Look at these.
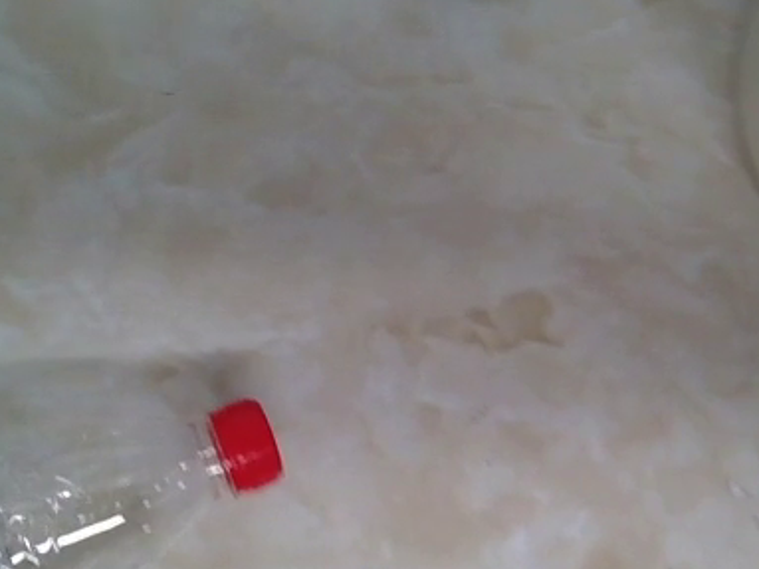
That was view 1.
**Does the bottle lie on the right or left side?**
left

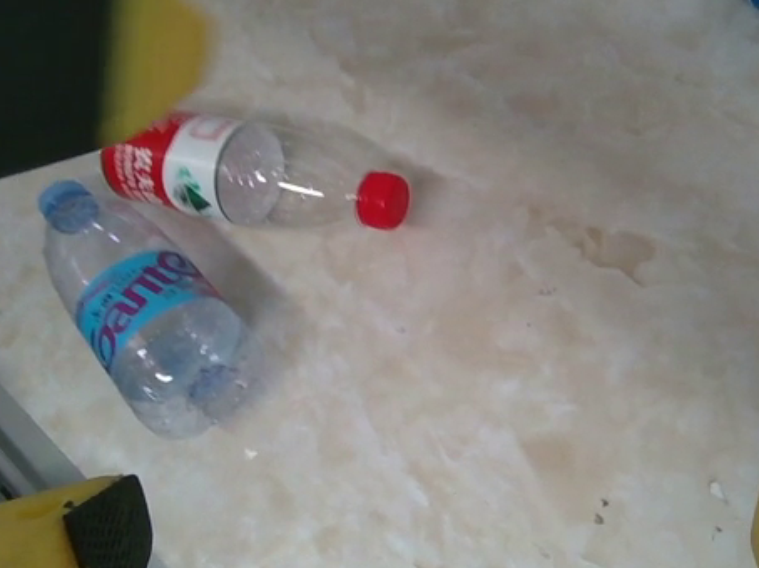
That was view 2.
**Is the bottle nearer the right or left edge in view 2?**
left

